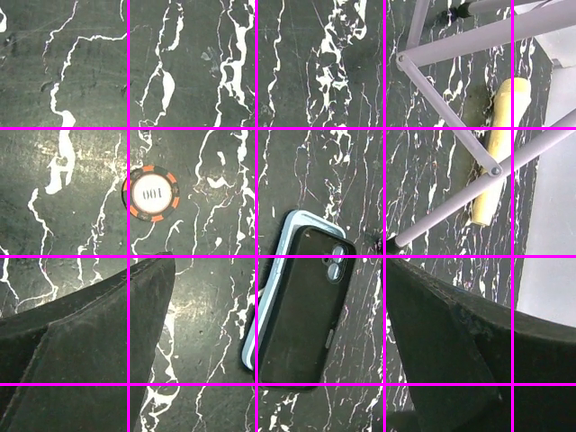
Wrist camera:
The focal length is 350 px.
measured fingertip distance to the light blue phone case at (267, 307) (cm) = 17.7
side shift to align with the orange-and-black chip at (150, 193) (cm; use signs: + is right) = -9.1
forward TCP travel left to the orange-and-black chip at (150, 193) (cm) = 9.2
